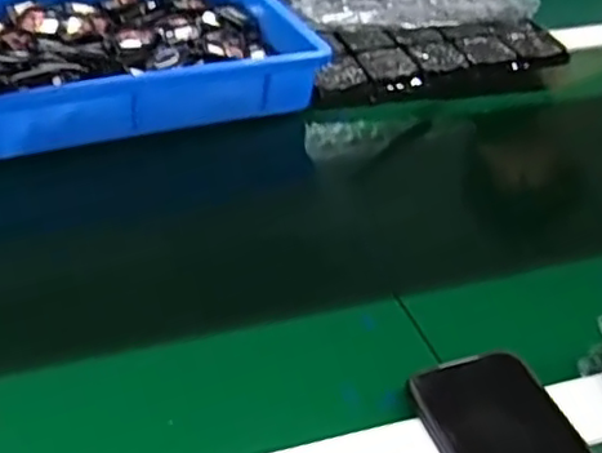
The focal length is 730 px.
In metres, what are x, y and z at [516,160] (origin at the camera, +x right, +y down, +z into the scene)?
(0.518, -0.160, 1.878)

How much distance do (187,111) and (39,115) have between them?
132 mm

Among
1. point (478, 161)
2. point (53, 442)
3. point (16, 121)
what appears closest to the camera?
point (53, 442)

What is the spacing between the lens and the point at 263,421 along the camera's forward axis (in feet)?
1.591

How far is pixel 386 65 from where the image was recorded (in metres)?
0.743

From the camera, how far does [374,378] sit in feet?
1.580

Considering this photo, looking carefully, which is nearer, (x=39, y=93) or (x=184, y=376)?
(x=184, y=376)

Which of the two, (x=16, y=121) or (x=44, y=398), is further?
(x=16, y=121)

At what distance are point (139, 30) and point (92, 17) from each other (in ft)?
0.177

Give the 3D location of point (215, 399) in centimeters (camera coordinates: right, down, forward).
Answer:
(-5.8, 11.7, 49.0)

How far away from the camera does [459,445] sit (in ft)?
1.365

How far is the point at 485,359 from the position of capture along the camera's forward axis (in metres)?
0.464

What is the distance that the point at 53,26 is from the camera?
69.2 cm

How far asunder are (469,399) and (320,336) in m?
0.106

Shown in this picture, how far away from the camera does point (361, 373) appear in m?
0.485

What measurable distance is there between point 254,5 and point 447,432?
547 mm

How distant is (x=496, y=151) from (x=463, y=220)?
0.188 metres

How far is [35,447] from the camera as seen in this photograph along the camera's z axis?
0.457m

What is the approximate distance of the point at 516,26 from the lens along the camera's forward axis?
83.0 cm

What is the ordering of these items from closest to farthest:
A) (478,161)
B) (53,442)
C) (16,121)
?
(53,442), (16,121), (478,161)

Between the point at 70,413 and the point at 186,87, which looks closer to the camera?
the point at 70,413

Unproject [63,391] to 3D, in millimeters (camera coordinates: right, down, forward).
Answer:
(-160, 112, 475)

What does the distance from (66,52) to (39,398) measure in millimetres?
319
